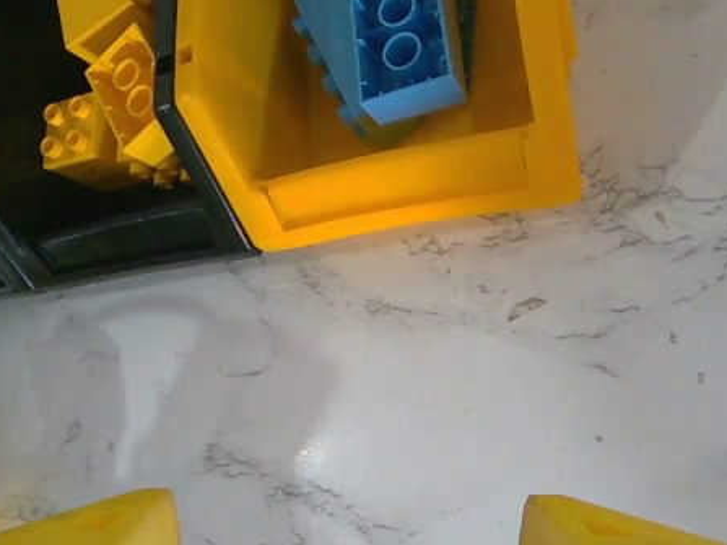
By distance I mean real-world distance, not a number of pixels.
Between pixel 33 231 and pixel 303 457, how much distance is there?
15.7cm

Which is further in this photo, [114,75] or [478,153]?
[114,75]

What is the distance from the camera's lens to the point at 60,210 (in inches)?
11.78

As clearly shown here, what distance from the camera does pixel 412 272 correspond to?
25.2cm

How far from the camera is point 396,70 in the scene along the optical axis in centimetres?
20.7

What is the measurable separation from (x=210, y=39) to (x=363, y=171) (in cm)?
7.0

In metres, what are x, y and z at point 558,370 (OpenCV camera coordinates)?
(0.068, 0.034, 0.223)

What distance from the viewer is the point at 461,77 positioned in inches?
8.16

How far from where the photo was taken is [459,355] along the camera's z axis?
0.238 metres

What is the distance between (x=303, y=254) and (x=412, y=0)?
0.112 metres

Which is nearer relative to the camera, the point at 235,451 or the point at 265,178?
the point at 265,178

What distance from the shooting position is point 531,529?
0.290ft

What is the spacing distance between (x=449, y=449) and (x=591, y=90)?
14.1cm

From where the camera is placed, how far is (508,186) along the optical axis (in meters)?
0.208

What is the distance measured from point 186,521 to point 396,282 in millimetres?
138

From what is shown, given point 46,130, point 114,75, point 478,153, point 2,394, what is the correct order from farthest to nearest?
point 2,394 → point 46,130 → point 114,75 → point 478,153

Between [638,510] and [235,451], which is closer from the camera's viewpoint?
[638,510]

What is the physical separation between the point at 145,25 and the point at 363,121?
0.109 m

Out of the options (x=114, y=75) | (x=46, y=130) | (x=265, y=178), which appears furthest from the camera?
(x=46, y=130)

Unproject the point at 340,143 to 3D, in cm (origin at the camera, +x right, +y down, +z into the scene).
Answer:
(-1.0, -5.4, 26.9)

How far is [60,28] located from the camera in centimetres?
31.2

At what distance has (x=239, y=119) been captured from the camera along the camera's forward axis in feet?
0.754

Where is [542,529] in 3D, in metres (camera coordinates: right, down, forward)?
(0.023, 0.034, 0.084)
